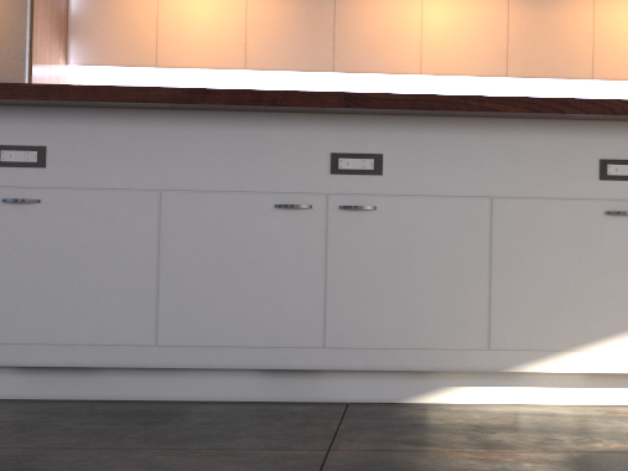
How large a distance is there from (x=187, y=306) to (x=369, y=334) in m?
0.57

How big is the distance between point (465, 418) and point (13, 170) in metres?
1.59

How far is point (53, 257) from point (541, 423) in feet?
5.21

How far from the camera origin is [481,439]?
268cm

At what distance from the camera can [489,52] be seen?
6103 mm

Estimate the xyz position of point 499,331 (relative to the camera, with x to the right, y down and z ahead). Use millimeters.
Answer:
(583, 303, 3412)

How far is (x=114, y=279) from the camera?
3.51m

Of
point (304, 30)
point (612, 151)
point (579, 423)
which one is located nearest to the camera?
point (579, 423)

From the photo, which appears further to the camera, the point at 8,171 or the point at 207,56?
the point at 207,56

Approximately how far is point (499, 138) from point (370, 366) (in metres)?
0.83

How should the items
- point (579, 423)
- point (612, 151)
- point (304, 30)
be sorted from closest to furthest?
point (579, 423)
point (612, 151)
point (304, 30)

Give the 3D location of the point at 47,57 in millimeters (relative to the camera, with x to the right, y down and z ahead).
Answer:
(-1368, -923, 5971)

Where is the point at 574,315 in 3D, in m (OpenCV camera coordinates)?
(0.82, 0.25, 3.40)

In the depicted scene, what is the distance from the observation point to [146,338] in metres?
3.50

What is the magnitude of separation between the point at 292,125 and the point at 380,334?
71cm

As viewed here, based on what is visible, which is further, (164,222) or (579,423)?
(164,222)

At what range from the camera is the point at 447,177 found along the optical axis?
3445mm

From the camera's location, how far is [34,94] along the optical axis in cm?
343

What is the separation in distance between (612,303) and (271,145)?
46.6 inches

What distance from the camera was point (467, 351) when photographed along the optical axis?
342 cm

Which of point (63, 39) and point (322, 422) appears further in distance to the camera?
point (63, 39)

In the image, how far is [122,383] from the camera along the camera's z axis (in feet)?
11.7

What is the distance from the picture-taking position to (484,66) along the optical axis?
610 centimetres
